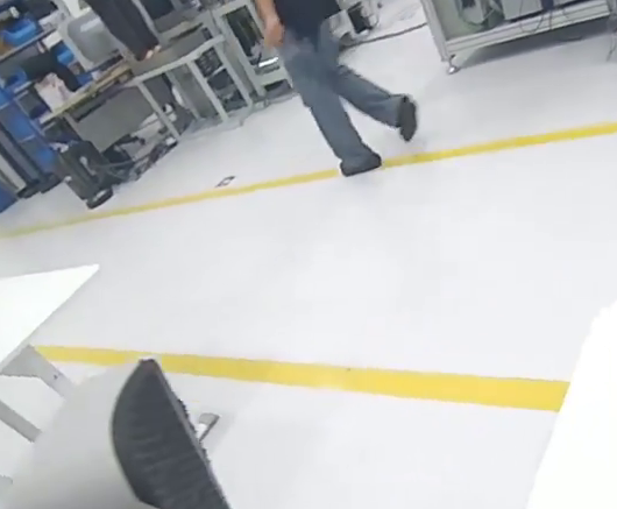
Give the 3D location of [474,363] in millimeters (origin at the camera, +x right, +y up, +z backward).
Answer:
(468, -305, -1552)

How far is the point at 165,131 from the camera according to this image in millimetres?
5806

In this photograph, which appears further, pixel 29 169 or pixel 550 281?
pixel 29 169

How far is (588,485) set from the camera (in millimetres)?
445

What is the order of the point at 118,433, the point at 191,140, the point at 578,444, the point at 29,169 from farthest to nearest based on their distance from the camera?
the point at 29,169 > the point at 191,140 > the point at 578,444 > the point at 118,433

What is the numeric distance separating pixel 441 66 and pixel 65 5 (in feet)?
13.611

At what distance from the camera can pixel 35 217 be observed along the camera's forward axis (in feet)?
18.502

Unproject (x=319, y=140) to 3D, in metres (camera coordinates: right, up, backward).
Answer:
(0.084, 0.710, -3.833)

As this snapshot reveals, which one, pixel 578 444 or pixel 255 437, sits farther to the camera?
pixel 255 437

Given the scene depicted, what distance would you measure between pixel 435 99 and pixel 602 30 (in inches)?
39.21

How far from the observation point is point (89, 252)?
4.156 metres

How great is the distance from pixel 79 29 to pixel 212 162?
208.0 centimetres

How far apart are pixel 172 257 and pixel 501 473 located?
2496 mm

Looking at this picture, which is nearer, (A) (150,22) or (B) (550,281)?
(B) (550,281)

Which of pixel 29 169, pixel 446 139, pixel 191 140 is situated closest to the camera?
pixel 446 139

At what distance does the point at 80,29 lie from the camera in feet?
18.759

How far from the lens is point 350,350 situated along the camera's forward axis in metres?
1.894

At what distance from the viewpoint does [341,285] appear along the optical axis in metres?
2.258

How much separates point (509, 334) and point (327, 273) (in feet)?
3.201

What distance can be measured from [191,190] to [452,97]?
1.890 m

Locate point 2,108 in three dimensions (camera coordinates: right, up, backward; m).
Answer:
(-2.758, 1.286, -6.218)

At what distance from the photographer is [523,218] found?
2.031 m

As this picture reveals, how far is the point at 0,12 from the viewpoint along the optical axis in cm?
616.4
